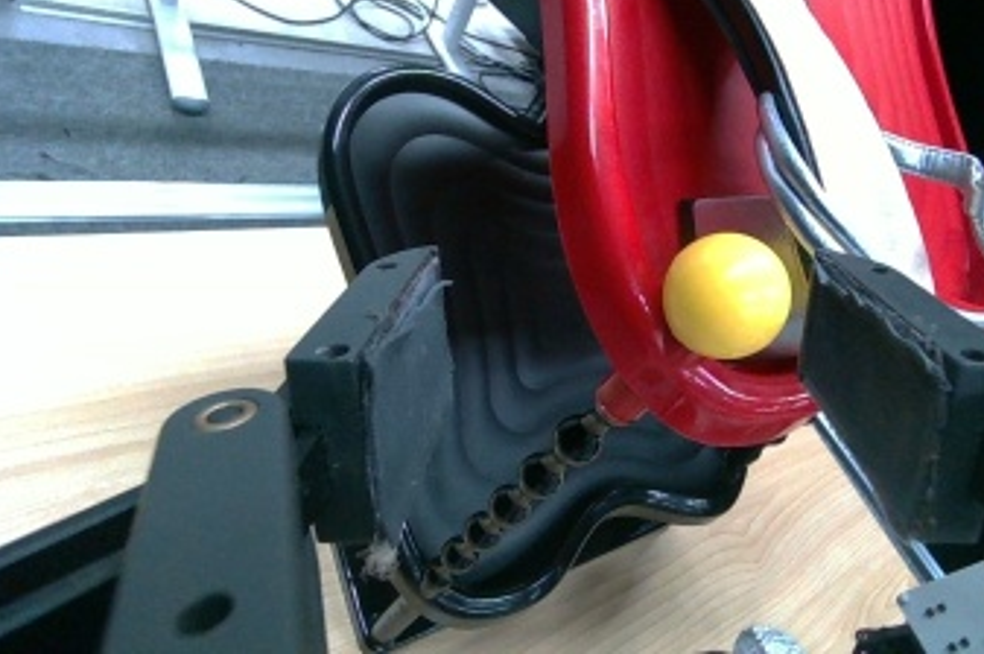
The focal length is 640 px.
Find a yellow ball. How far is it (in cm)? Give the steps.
Location: (725, 281)
Endpoints: (664, 296), (789, 296)
Size in the image = 789 - 664 = 125 px
Actual size: about 3.0 cm
Distance = focal length * actual size / size in the image = 640 * 3.0 / 125 = 15.4 cm
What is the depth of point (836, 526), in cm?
63.5
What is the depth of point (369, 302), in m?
0.086
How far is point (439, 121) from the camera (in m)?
0.366
